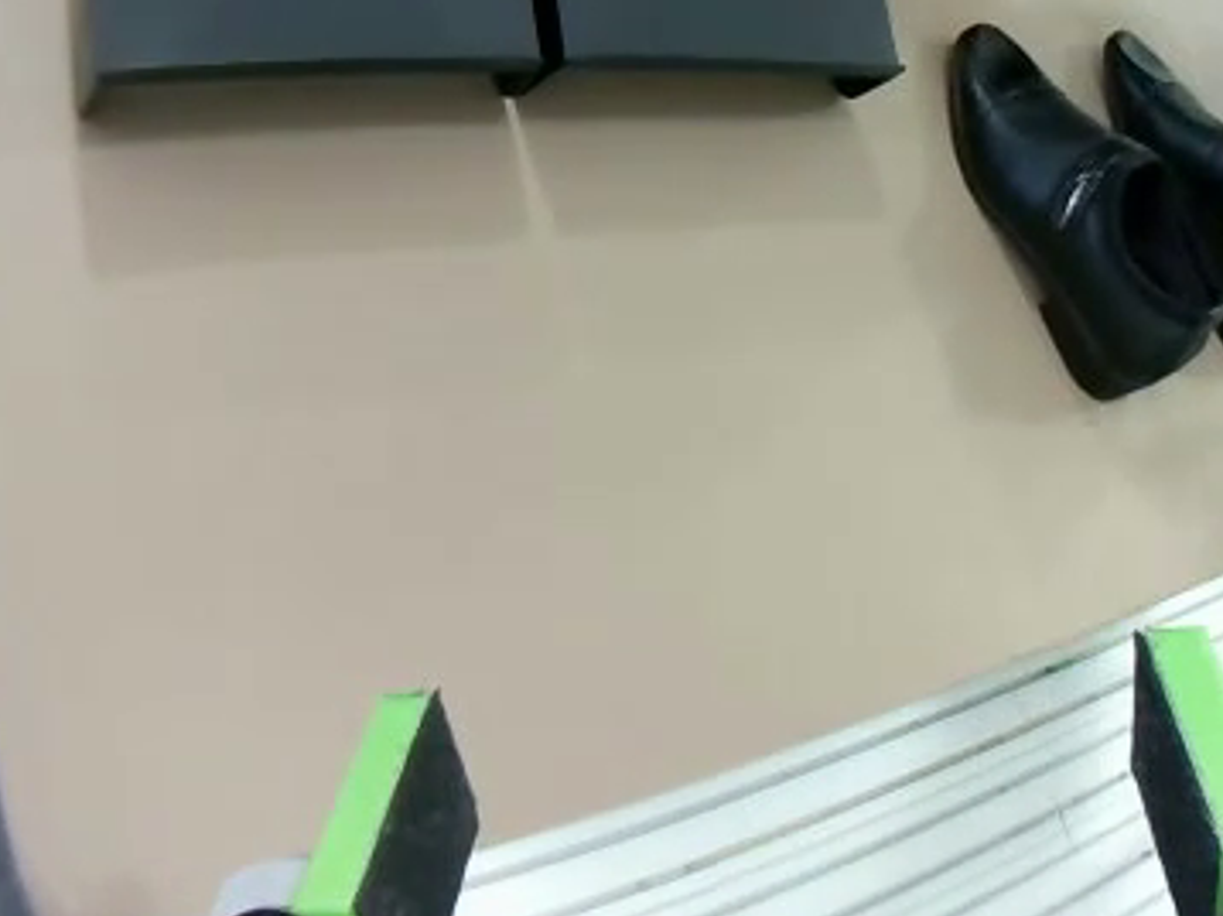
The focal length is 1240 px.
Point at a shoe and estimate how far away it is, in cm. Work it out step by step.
Pixel: (1081, 199)
Edge pixels: (1006, 236), (1153, 155)
Size in pixels = √((1153 − 1006)² + (236 − 155)²) = 168 px
Actual size ≈ 10.4 cm
Distance from the camera = focal length × actual size ÷ size in pixels = 1240 × 10.4 ÷ 168 = 76.8 cm
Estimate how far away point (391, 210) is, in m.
0.580
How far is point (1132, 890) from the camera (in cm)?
78.0
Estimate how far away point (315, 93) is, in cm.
58.5
